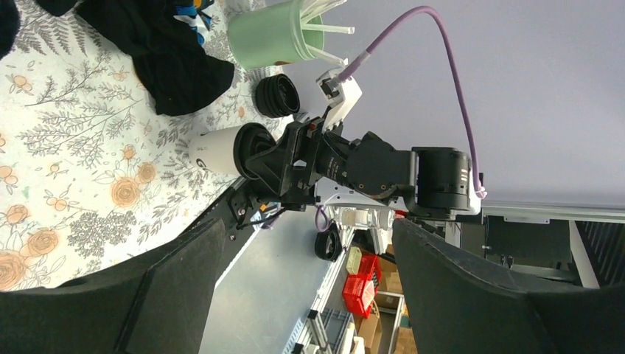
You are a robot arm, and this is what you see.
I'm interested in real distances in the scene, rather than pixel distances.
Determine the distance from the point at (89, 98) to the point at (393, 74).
My estimate is 63.6 centimeters.
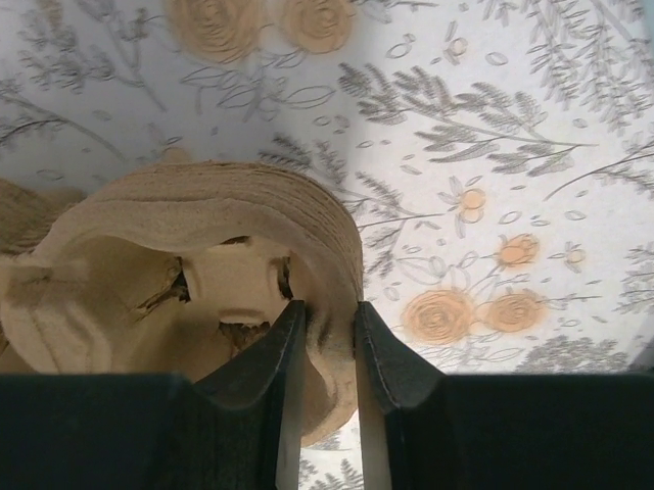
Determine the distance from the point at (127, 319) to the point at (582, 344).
My estimate is 23.5 centimeters.
